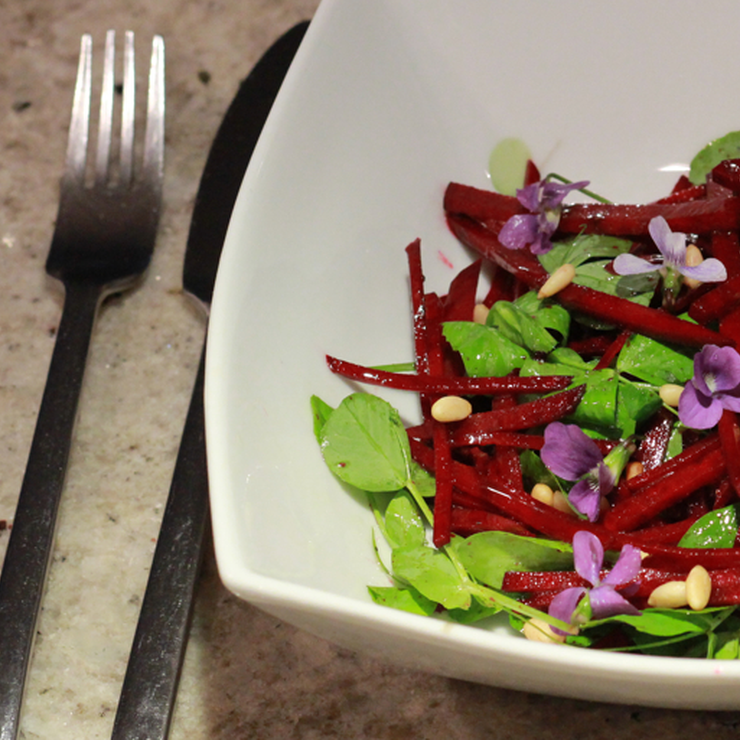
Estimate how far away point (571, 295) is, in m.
0.628
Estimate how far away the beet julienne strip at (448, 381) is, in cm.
62.7
